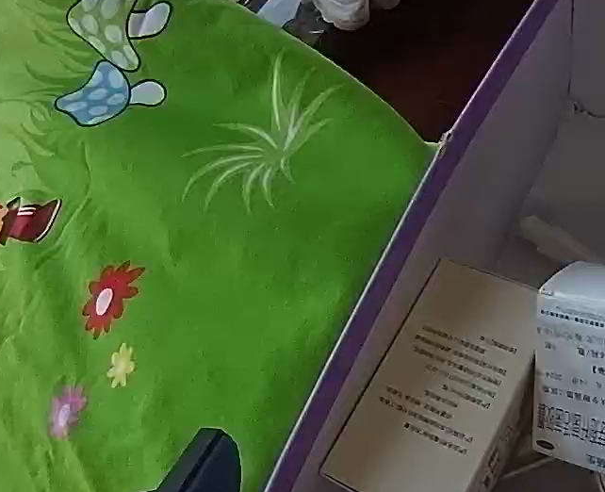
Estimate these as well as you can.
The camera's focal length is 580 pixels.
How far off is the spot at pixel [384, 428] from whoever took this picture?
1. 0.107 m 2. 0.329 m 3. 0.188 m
3
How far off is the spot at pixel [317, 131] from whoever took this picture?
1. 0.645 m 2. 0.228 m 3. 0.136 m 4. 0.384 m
2
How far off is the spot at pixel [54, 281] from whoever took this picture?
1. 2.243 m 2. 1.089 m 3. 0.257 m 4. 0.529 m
3
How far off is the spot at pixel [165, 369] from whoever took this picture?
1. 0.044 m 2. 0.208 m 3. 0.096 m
2
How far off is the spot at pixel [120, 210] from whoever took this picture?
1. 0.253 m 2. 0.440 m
1
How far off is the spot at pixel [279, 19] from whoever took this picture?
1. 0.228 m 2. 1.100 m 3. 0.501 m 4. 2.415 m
2
